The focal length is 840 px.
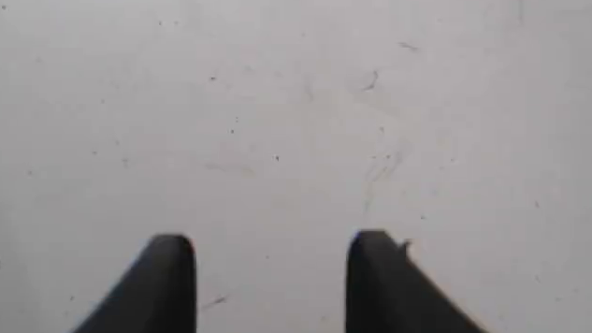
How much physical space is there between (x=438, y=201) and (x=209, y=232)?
68 mm

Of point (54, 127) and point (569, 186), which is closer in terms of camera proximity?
point (54, 127)

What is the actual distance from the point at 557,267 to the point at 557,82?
0.181 ft

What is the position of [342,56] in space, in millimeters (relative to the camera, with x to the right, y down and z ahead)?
(14, -32, 246)

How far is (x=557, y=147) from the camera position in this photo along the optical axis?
10.19 inches

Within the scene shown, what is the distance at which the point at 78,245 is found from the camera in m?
0.23

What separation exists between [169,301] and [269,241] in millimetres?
143

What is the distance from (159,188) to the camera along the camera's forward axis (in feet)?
0.76

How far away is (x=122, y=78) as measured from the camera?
0.759 ft

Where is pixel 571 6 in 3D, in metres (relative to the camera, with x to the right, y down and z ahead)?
(0.085, -0.050, 0.263)

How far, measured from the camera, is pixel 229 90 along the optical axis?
0.780ft

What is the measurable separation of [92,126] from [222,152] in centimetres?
3.7

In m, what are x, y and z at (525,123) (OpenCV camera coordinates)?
(0.069, -0.013, 0.257)

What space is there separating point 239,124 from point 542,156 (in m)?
0.09

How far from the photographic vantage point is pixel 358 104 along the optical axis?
0.25 metres

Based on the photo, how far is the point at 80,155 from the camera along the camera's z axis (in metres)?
0.23

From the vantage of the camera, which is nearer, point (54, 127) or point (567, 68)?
point (54, 127)

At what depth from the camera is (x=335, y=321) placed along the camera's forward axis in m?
0.24

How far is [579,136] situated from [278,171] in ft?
0.31

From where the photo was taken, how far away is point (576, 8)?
26.3cm
